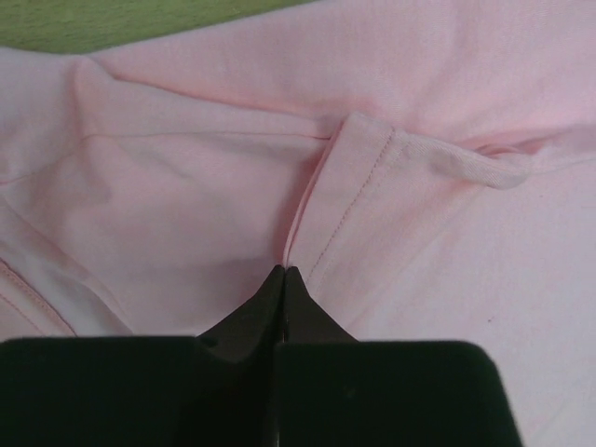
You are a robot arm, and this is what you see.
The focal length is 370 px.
Input: What is the remaining forward travel for the fingers to reach the pink cloth at pixel (398, 149) (cm)? Just the number.
Output: 3.7
Input: The pink cloth at pixel (398, 149) right of the gripper? (Y/N)
Output: Y
